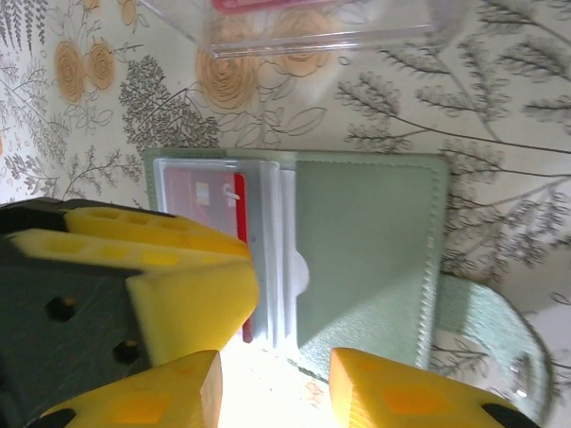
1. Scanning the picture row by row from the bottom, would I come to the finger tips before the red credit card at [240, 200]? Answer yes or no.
Yes.
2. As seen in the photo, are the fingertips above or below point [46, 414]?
In the photo, the fingertips are above point [46, 414].
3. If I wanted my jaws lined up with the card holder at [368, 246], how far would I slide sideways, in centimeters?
Approximately 3.6 centimeters to the right.
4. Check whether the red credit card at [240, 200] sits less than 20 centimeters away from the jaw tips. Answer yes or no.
yes
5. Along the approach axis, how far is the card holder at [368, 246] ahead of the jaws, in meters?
Looks like 0.052 meters.
